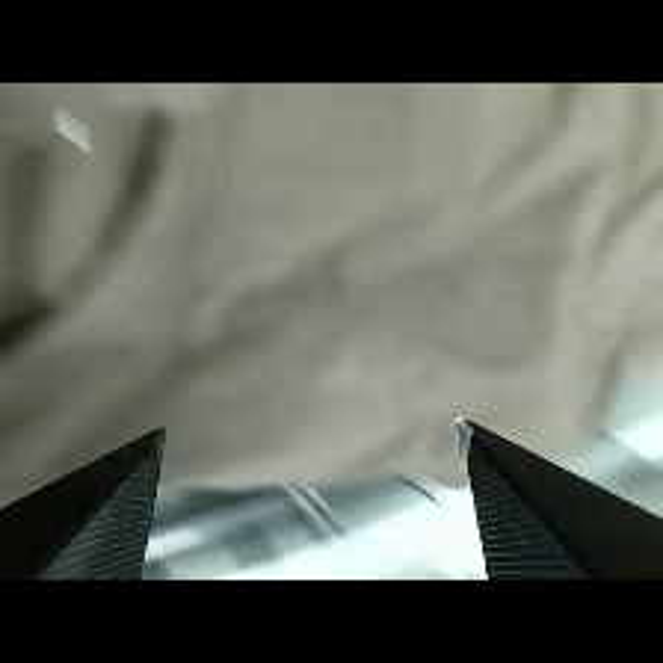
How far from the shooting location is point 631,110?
1.185ft

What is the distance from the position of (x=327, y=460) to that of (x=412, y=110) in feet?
0.579

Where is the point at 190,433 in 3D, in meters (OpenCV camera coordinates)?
(-0.049, 0.038, 0.296)

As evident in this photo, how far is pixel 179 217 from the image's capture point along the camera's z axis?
24.0 cm

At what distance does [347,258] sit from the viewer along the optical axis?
0.976ft

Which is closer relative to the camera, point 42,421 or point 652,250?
point 42,421

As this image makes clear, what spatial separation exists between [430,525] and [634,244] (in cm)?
21.6

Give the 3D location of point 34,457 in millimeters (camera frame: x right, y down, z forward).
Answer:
(-99, 41, 256)

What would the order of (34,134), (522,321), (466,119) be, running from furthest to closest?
1. (522,321)
2. (466,119)
3. (34,134)

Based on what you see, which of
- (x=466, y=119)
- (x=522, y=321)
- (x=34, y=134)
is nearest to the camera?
(x=34, y=134)

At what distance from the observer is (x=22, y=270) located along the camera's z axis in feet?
0.715

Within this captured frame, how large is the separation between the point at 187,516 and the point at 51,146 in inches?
7.08

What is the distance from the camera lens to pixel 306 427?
34.0 centimetres

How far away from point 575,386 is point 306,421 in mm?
238

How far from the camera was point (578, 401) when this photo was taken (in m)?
0.502

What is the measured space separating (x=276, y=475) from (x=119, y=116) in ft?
0.628

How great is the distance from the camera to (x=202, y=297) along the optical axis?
0.263 metres

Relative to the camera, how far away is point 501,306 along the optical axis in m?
0.385

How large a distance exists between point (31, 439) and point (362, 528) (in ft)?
0.721

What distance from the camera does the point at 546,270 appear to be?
1.287 ft

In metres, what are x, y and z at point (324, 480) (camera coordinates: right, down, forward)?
(0.008, 0.072, 0.370)

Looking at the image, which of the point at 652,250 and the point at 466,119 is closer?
the point at 466,119

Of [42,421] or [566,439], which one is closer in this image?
[42,421]
